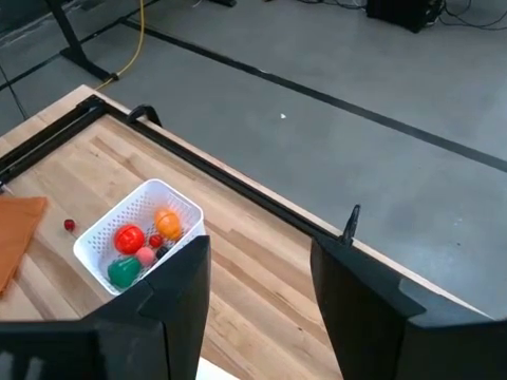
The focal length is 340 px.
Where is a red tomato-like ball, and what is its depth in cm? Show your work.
Location: (128, 238)
Edge pixels: (118, 250), (139, 229)
Span in pixels = √((139 - 118)² + (250 - 229)²) = 30 px
Physical span ≈ 5.1 cm
Distance = focal length × physical span / span in pixels = 340 × 5.1 / 30 = 57.8 cm
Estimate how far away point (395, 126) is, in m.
1.999
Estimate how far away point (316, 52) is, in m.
2.553
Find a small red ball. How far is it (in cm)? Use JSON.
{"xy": [70, 225], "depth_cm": 69.4}
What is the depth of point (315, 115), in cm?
213.1
